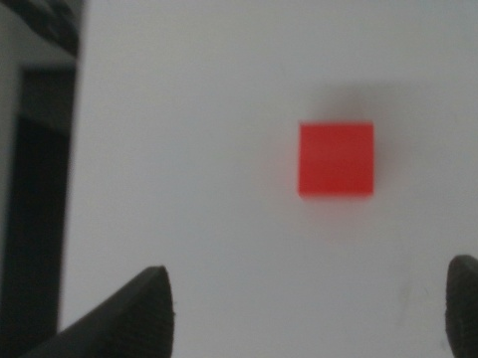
If the gripper were to line up with the red cube, would it shift left or right?
Answer: right
How far forward of the tool tip is the red cube, along the tool axis?
Answer: roughly 18.3 cm
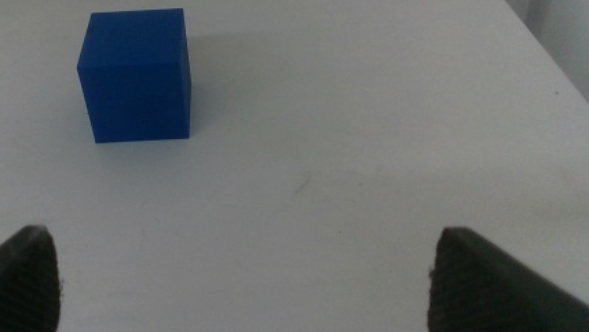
If the gripper were to line up with the blue cube, would it shift left or right?
Answer: left
How far forward of the tool tip is the blue cube, along the tool axis?
Answer: roughly 18.9 cm
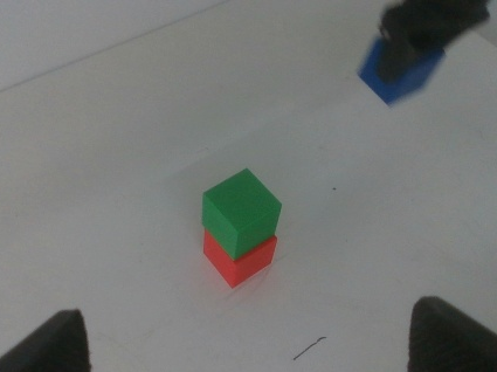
If the gripper were to line up with the blue cube at pixel (392, 91), would it shift left or right?
Answer: right
How far forward of the tool tip is the green cube at pixel (241, 205), along the tool axis?
Answer: roughly 32.1 cm
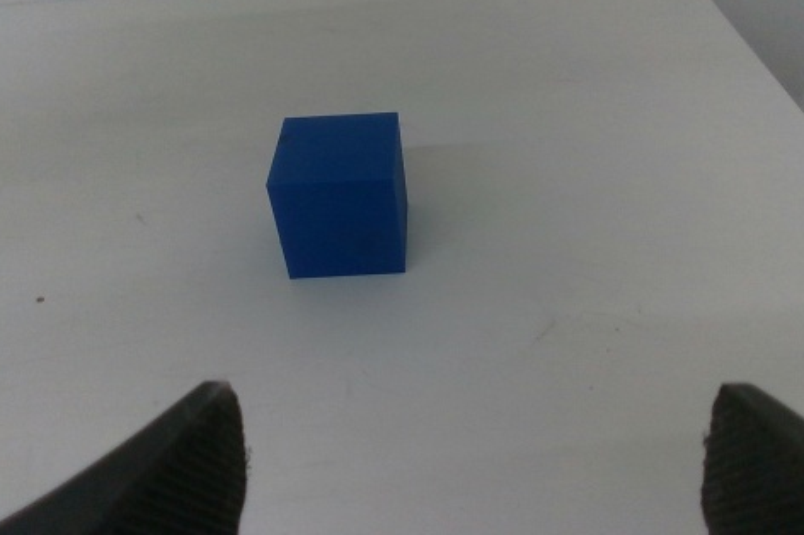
If the gripper were to line up with the blue cube, would it shift left or right?
Answer: left
How far forward of the tool tip is the blue cube, along the tool axis?
Answer: roughly 18.8 cm
